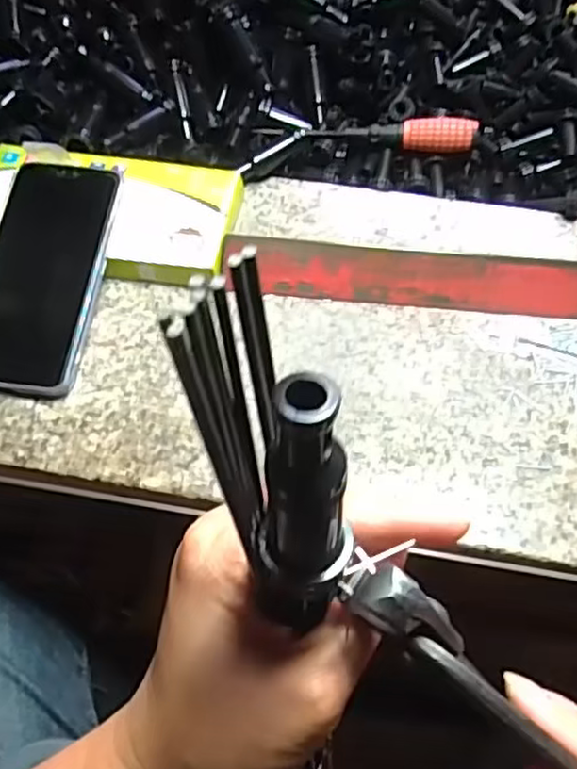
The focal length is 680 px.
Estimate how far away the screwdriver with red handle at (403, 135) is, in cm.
49.9
